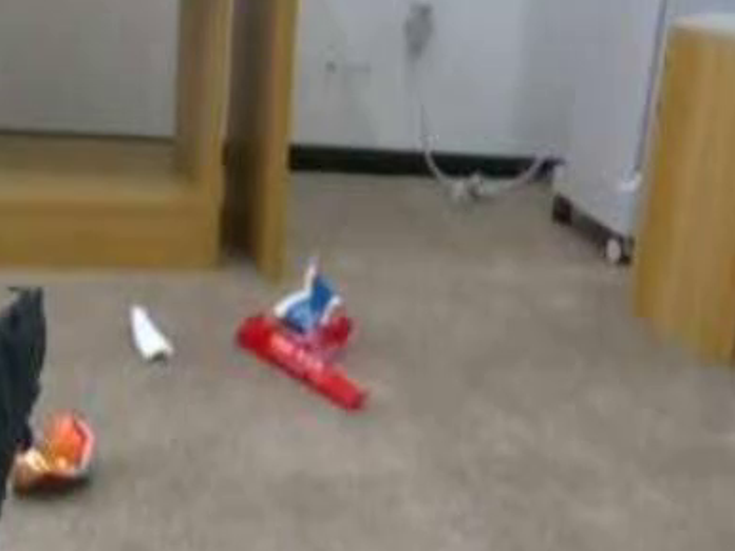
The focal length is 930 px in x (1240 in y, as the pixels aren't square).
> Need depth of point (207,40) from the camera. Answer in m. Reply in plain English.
The depth is 1.51 m.
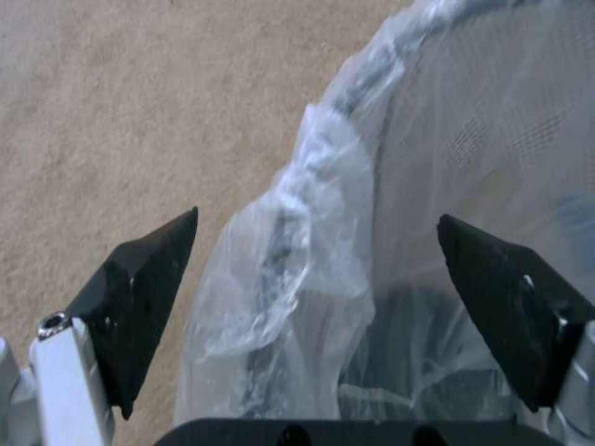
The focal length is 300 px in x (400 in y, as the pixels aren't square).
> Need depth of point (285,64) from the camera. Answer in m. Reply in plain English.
The depth is 0.46 m.
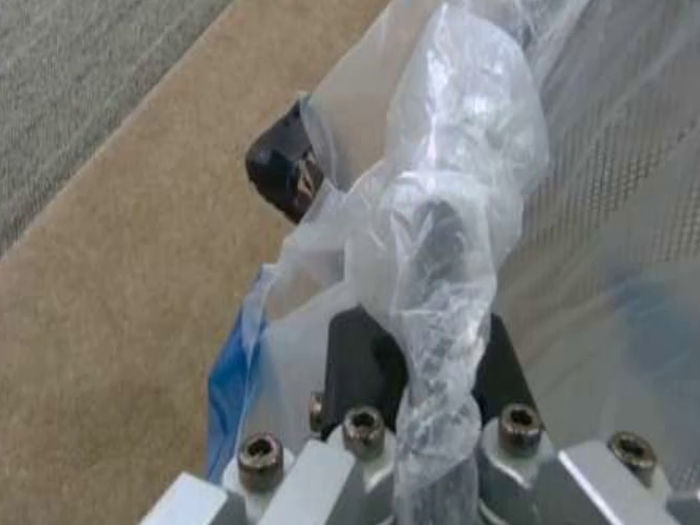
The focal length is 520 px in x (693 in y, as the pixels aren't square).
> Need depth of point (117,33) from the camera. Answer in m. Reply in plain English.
The depth is 0.62 m.
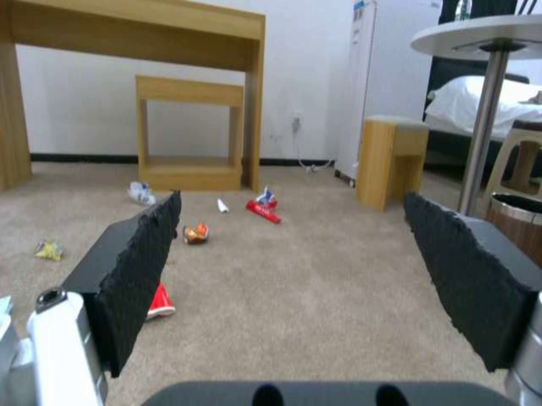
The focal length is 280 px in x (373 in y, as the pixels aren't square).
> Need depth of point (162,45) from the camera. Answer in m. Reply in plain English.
The depth is 1.65 m.
